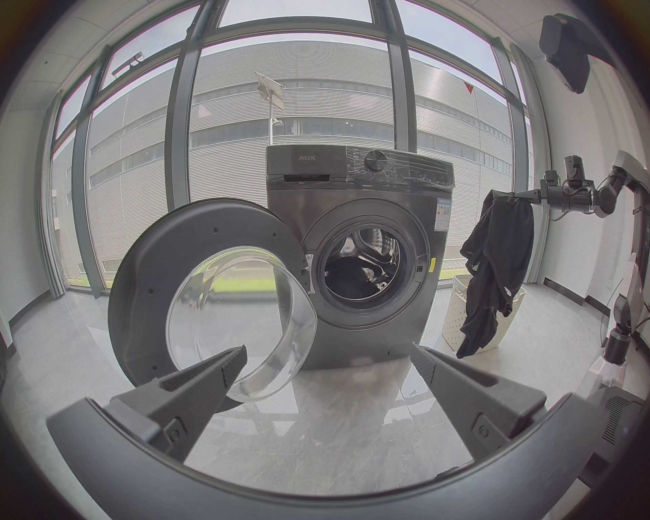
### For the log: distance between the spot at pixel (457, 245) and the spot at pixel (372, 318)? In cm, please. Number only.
120.1

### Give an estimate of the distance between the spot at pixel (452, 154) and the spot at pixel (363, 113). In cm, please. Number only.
70.3

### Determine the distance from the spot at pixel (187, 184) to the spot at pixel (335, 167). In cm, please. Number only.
108.1

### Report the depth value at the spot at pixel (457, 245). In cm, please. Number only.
126.4

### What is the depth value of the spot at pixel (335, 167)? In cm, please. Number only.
42.8

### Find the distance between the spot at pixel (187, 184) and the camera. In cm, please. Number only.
92.6

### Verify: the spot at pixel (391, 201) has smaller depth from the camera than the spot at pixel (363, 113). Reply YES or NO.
YES

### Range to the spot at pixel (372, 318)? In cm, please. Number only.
60.9

